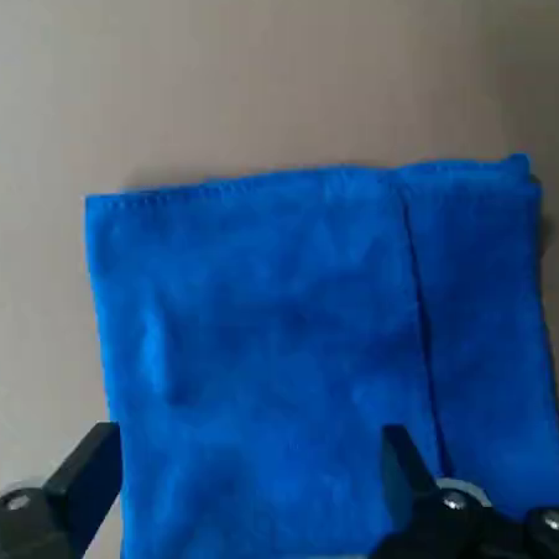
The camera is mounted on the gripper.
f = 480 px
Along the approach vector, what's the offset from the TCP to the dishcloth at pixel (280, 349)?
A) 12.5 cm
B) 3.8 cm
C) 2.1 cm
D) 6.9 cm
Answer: C)
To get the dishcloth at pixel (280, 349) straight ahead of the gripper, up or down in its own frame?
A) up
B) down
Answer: A)
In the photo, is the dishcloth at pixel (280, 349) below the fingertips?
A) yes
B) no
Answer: B)
